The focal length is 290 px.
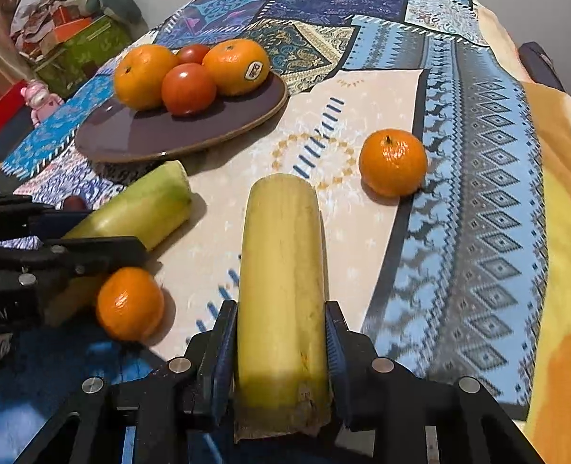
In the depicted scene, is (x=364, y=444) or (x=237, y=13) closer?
(x=364, y=444)

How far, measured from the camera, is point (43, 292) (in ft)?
0.256

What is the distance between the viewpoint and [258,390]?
81 mm

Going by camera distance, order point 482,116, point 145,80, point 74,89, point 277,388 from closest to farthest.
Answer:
point 277,388, point 482,116, point 145,80, point 74,89

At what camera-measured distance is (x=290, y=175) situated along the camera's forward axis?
0.440 feet

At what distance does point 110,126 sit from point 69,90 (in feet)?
4.968

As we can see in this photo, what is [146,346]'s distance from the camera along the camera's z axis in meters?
0.120

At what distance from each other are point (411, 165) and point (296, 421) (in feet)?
0.402

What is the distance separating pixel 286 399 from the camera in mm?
78

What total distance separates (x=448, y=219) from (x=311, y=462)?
12.8 centimetres

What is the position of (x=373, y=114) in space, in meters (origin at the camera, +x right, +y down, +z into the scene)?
(0.063, -0.084, 0.191)

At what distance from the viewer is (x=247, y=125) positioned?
0.609 feet

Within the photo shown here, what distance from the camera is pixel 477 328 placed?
0.340 ft

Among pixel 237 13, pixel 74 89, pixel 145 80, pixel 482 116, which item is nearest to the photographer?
pixel 482 116

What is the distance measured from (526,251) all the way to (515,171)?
5.0 centimetres

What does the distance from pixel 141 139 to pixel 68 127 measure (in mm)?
174

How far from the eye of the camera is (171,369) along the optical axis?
0.236 ft

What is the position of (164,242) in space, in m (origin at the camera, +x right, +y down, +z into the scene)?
(-0.068, 0.005, 0.155)

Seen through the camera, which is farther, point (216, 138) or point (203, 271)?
point (216, 138)

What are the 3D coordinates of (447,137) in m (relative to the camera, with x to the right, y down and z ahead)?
(0.101, -0.059, 0.156)

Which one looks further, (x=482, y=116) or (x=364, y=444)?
(x=482, y=116)

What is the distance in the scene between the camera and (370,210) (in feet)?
0.493

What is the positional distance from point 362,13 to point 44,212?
41.9 centimetres
